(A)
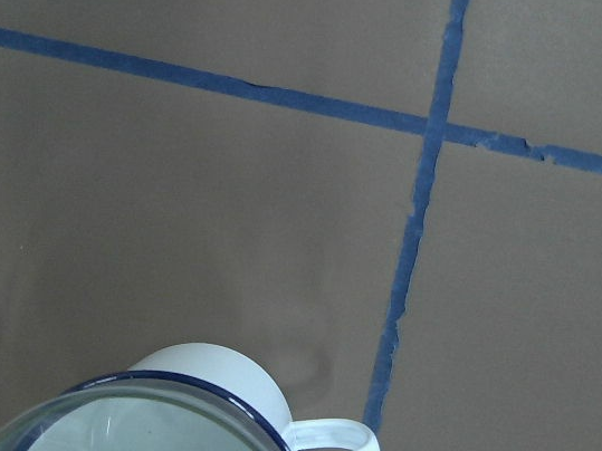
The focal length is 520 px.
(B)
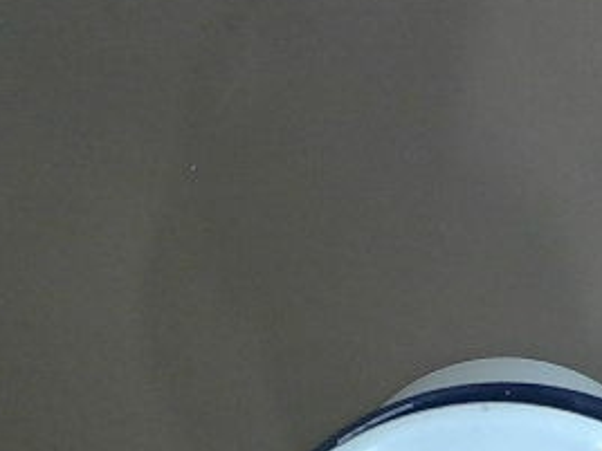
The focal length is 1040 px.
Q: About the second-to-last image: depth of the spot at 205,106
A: About 27.1 cm.
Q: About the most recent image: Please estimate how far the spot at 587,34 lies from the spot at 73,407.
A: That's roughly 17.6 cm.
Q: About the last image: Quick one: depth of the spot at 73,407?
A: I'd estimate 30.3 cm.
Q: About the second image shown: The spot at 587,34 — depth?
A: It's roughly 27.6 cm from the lens.
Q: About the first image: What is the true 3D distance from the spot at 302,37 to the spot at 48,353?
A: roughly 21.2 cm
